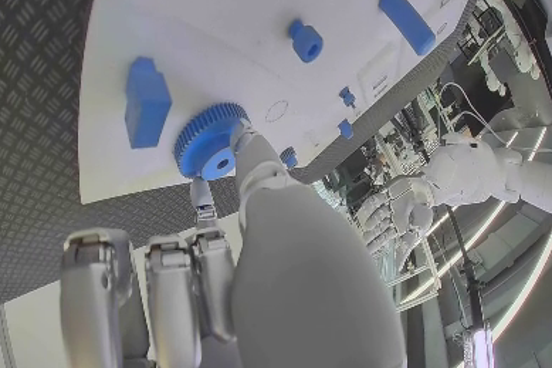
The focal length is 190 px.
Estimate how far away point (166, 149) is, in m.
0.118
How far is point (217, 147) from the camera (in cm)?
11.5
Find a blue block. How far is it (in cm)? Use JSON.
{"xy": [148, 97], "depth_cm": 5.4}
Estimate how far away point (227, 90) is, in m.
0.103
